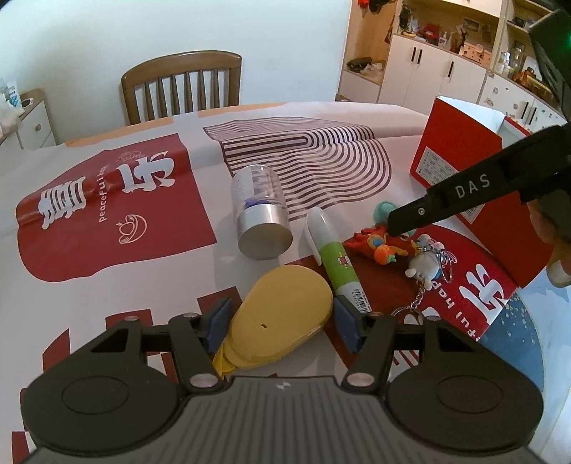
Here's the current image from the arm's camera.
A string stretched from the silver cap at pixel (261, 214) to pixel (127, 146) would measure two hundred fifty-eight millimetres.
The segment joining the green-and-white glue stick at pixel (332, 250) and the wooden chair at pixel (178, 65) has a length of nine hundred fifty-two millimetres.
Between the wooden chair at pixel (178, 65) and the silver cap at pixel (261, 214), the one lying at greater depth is the wooden chair.
Relative to the camera, the green-and-white glue stick at pixel (332, 250) sits at a depth of one hundred eighty-nine millimetres.
The camera sees pixel (504, 204) at a depth of two hundred millimetres.
Of the pair pixel (349, 451) and pixel (444, 296), the one farther out is pixel (444, 296).
Seen from the camera, pixel (470, 125) lies at a depth of two hundred ten millimetres.
The orange-red toy at pixel (378, 246) appears at a camera distance of one hundred ninety millimetres.
